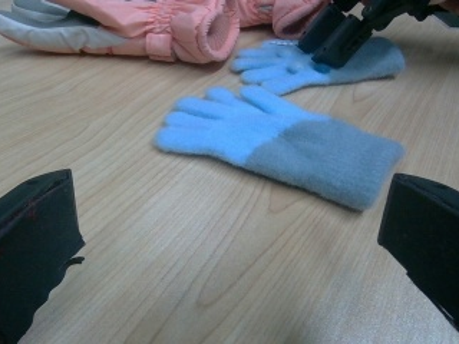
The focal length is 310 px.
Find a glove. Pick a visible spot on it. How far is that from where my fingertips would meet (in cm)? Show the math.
Where the fingertips would meet: at (225, 192), depth ≈ 11.4 cm
Glove: at (293, 145), depth ≈ 17.1 cm
Forward = object depth - fingertip depth = 17.1 - 11.4 = 5.7 cm
Right of the fingertips ≈ 4.2 cm
Down from the fingertips ≈ -2.2 cm
Distance = √(forward² + right² + down²) = √(5.7² + 4.2² + (-2.2)²) = 7.4 cm
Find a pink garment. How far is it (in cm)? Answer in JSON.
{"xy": [185, 30], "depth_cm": 23.1}
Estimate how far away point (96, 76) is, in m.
0.255
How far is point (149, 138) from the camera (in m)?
0.197
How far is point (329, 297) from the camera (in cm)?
12.5
